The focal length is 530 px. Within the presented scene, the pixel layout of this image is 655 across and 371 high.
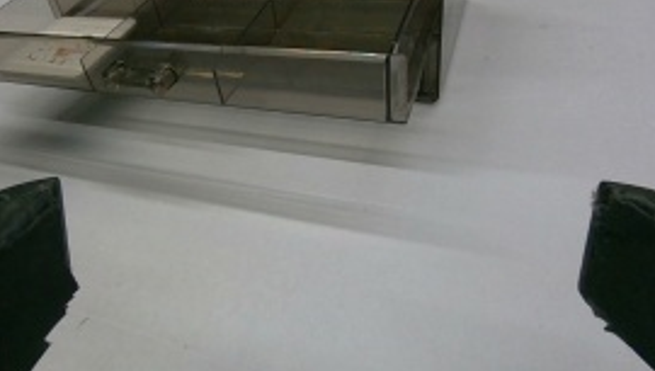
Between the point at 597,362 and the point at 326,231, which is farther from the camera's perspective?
the point at 326,231

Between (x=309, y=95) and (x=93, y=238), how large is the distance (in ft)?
0.35

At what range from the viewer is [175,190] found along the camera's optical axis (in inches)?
9.17

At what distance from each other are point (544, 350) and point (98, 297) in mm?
152

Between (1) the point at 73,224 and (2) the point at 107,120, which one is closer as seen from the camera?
(1) the point at 73,224

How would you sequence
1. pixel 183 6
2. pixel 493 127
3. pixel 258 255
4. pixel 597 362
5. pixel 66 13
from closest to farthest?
pixel 597 362 < pixel 258 255 < pixel 493 127 < pixel 183 6 < pixel 66 13

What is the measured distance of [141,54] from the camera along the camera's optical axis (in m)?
0.21

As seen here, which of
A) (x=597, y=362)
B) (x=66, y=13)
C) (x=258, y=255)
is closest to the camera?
(x=597, y=362)

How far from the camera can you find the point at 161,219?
0.22 meters

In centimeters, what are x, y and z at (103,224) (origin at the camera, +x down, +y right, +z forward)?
(1.7, -9.7, 22.0)

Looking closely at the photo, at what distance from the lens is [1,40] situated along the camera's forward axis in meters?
0.24

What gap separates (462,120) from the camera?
25.6cm

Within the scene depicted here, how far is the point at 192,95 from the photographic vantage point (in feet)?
0.73

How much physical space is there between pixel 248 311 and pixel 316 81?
88mm

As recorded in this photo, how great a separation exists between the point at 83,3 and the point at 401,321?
0.25 meters

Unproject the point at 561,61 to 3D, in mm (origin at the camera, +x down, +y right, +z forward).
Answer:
(-66, 123, 290)

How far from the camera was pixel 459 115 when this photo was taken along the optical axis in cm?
26.0

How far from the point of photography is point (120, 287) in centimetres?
19.3

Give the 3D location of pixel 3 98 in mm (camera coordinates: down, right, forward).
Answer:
(-55, -205, 312)

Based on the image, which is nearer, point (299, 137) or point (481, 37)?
point (299, 137)

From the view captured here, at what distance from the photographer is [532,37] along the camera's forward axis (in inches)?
12.29

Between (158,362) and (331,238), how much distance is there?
7.6 centimetres

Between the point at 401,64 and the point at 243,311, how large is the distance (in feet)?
0.34
